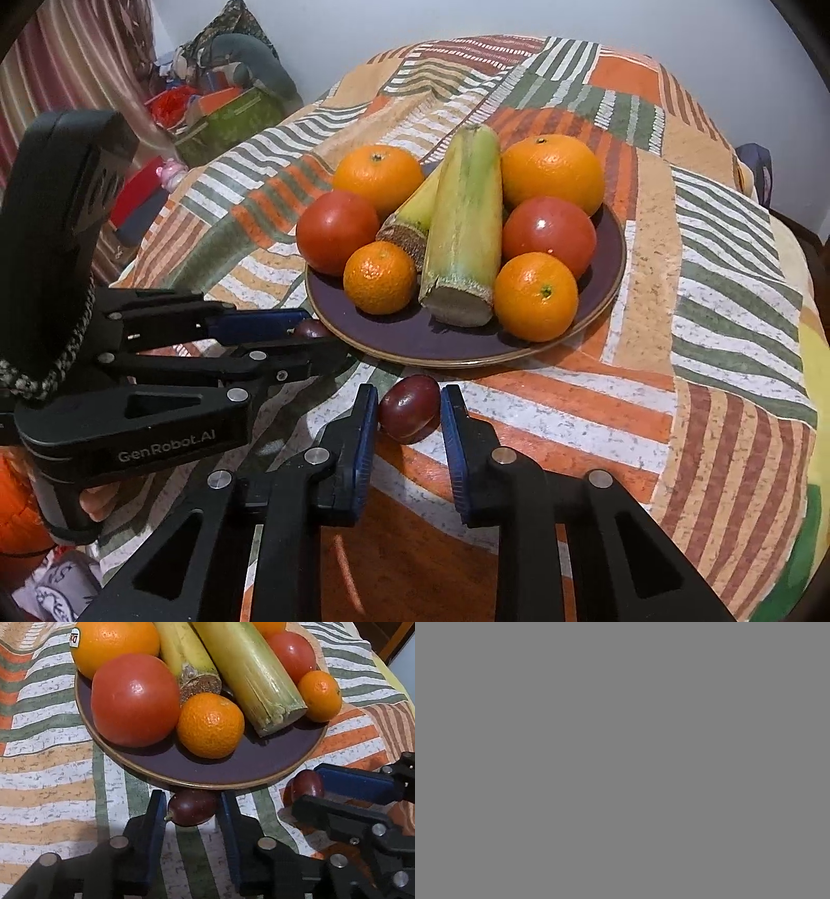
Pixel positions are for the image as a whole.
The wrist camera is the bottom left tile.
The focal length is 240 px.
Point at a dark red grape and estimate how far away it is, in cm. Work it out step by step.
Location: (194, 810)
Edges: (191, 826), (194, 789)
Span in pixels = √((194 − 191)² + (826 − 789)²) = 37 px
Physical span ≈ 1.9 cm
Depth = focal length × physical span ÷ span in pixels = 240 × 1.9 ÷ 37 = 12.3 cm
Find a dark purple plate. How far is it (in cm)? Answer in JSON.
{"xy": [256, 756], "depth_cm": 14.0}
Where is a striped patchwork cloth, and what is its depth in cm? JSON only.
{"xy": [11, 704], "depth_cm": 15.2}
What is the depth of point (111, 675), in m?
0.107
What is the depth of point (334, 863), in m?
0.062
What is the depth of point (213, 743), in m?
0.123
